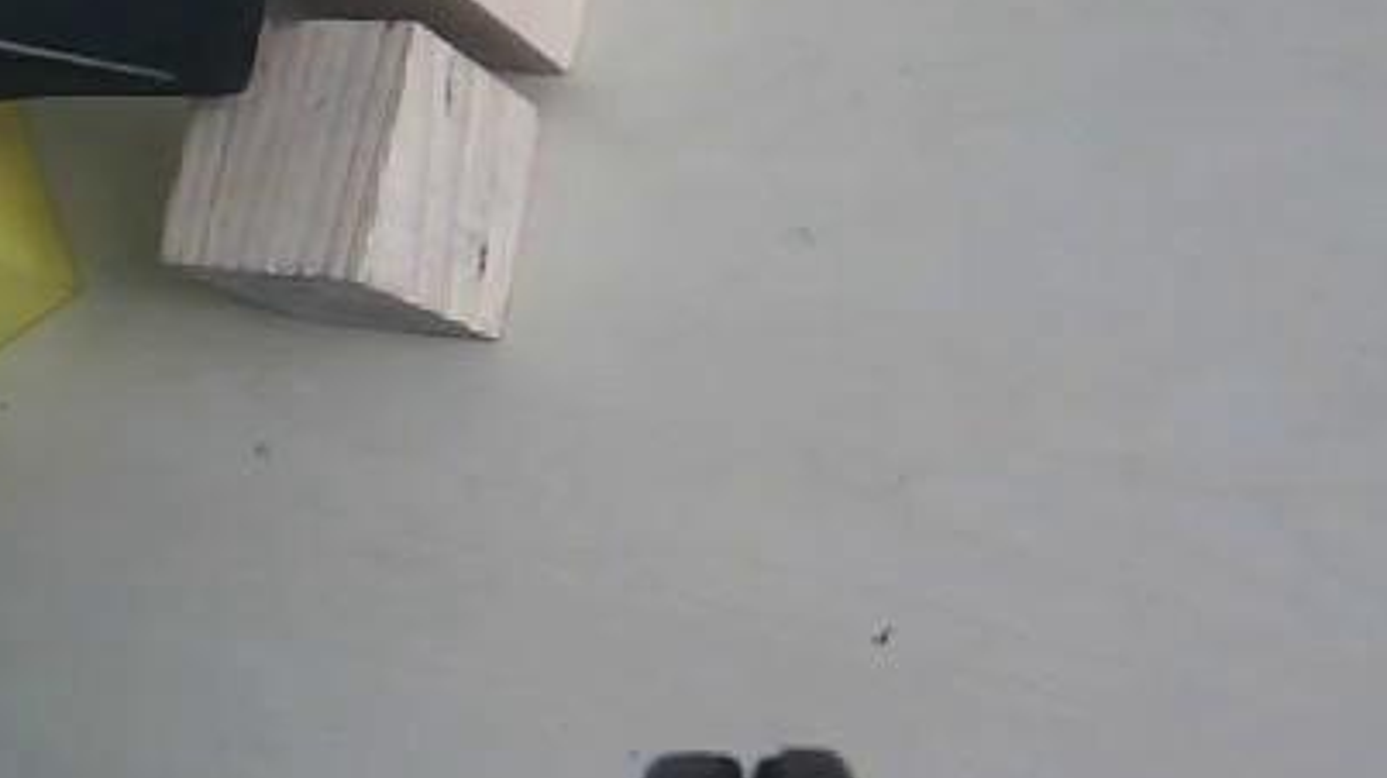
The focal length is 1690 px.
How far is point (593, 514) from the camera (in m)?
0.332
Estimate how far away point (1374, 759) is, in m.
0.269
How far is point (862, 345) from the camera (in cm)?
31.6
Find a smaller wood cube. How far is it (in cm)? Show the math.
Pixel: (356, 191)
Edge pixels: (188, 145), (528, 197)
Apparent size = √((528 - 188)² + (197 - 145)²) = 344 px
Physical size ≈ 6.6 cm
Distance from the camera = focal length × physical size / apparent size = 1690 × 6.6 / 344 = 32.4 cm
